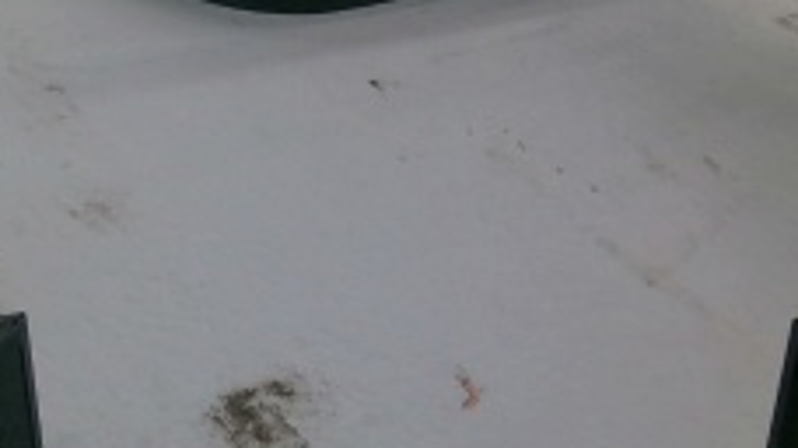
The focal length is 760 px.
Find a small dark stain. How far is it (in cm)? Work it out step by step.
Position in the image: (257, 414)
Edges: (217, 429), (303, 412)
Span in pixels = sqrt((303 - 217)^2 + (429 - 412)^2) = 88 px
Actual span: about 2.0 cm
Distance = focal length * actual span / span in pixels = 760 * 2.0 / 88 = 17.3 cm
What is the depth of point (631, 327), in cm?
23.0
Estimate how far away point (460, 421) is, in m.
0.19
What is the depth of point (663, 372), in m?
0.22
